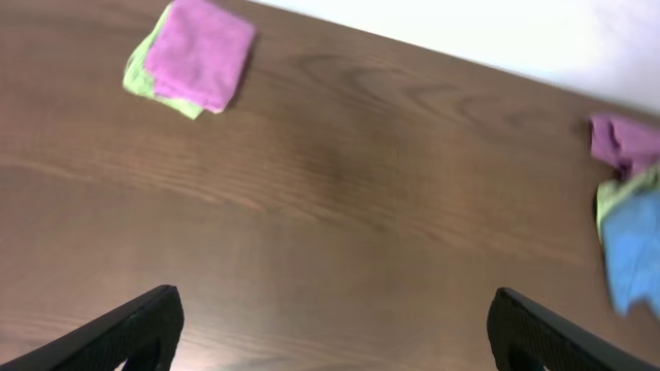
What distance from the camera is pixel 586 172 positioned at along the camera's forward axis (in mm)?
621

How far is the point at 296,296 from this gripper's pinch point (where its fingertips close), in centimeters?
37.3

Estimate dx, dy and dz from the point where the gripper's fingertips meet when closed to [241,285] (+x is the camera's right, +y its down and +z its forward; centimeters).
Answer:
(-11.7, 9.7, 34.2)

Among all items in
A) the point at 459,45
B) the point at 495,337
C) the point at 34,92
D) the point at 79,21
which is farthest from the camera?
the point at 459,45

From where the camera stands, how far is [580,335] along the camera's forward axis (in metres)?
0.066

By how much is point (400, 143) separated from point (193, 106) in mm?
321

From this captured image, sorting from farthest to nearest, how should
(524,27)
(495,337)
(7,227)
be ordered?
(524,27)
(7,227)
(495,337)

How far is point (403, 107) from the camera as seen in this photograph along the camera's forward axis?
57.1cm

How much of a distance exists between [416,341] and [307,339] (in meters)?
0.153

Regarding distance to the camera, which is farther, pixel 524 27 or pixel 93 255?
pixel 524 27

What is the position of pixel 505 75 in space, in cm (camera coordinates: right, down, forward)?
(33.6, -21.4, 64.5)

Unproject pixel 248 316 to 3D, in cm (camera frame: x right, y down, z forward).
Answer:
(-10.8, 16.8, 42.8)

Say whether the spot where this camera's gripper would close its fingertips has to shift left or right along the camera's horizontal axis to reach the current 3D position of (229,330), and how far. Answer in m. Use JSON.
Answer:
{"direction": "left", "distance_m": 0.128}

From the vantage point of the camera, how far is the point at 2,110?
17.01 inches

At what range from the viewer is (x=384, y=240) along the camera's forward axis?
0.497 meters

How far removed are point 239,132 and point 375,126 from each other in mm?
216

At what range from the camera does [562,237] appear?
569 millimetres

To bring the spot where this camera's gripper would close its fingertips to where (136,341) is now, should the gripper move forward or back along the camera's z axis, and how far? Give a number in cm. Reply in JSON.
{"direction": "back", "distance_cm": 2.0}

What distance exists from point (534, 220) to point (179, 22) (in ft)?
2.063

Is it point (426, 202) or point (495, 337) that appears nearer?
point (495, 337)

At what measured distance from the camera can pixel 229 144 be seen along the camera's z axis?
486 millimetres

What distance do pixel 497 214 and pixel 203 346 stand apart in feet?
1.570

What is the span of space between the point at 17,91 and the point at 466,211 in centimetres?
66.7

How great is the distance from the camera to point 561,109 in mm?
652

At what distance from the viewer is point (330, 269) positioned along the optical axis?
0.468 m

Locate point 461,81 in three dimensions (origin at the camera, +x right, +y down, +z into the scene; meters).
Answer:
(0.238, -0.192, 0.615)

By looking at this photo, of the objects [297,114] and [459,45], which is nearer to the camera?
[297,114]
